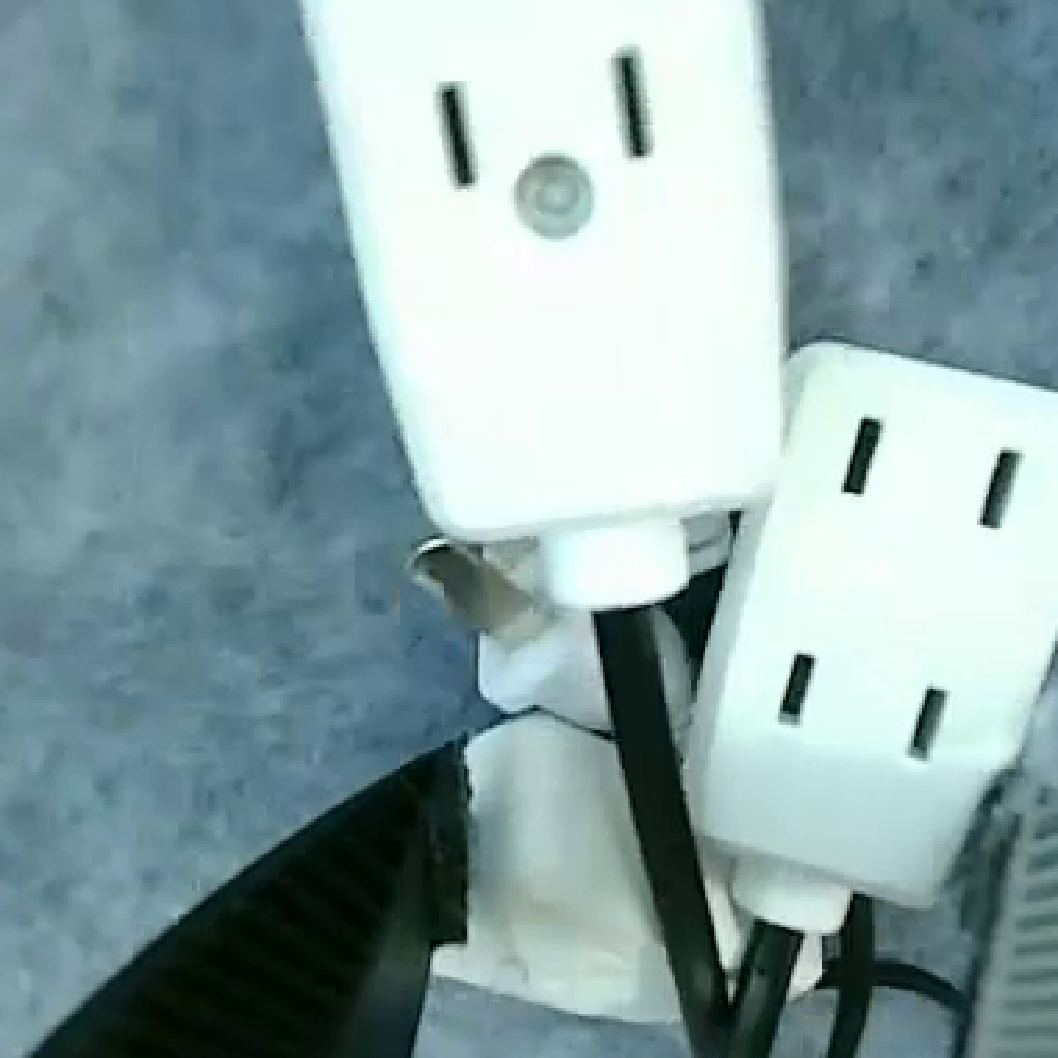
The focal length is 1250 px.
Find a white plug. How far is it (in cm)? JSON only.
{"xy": [545, 889], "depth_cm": 13.0}
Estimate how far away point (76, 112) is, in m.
0.111
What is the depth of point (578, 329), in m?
0.088
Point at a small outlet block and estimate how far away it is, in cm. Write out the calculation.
Location: (895, 615)
Edge pixels: (811, 872), (963, 373)
Apparent span = sqrt((963 - 811)**2 + (872 - 373)**2) = 522 px
Physical span ~ 5.0 cm
Depth = focal length * physical span / apparent span = 1250 * 5.0 / 522 = 12.0 cm
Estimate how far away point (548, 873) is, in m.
0.129
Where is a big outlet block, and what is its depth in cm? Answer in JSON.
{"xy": [545, 223], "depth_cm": 8.6}
